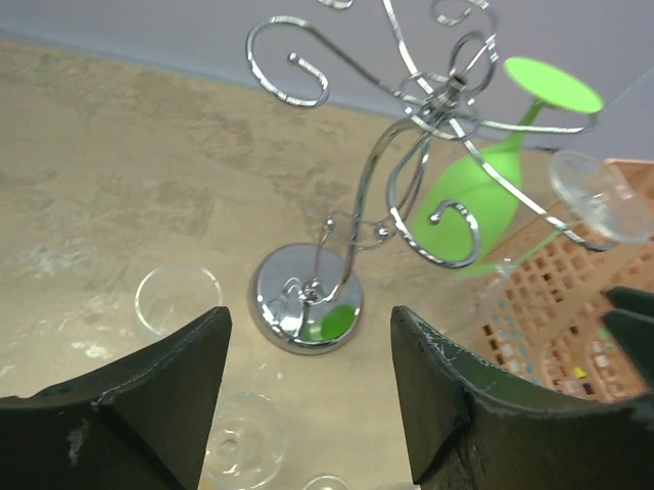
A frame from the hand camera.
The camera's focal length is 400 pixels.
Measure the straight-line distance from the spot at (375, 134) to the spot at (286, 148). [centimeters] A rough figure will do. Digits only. 18
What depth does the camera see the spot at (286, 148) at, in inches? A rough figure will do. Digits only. 25
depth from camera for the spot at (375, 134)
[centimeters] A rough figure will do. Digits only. 72
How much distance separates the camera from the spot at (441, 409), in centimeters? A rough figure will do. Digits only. 8
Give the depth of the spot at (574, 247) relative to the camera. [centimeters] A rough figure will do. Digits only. 42
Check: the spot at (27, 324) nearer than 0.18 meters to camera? Nope.
